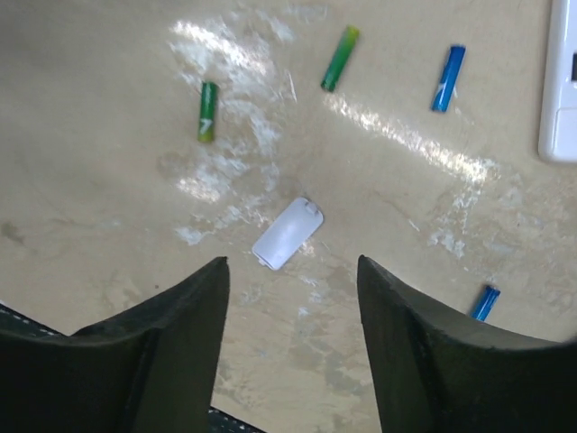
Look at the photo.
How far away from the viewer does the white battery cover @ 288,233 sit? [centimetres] That's 27.7 cm.
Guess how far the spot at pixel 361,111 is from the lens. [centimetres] That's 25.5 cm.
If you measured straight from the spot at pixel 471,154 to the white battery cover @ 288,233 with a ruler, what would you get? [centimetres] Looks like 14.5 cm.
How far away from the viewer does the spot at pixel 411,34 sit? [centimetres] It's about 24.2 cm away.
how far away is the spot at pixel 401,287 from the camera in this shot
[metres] I'd say 0.106 m.
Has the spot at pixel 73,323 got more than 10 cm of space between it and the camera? Yes.
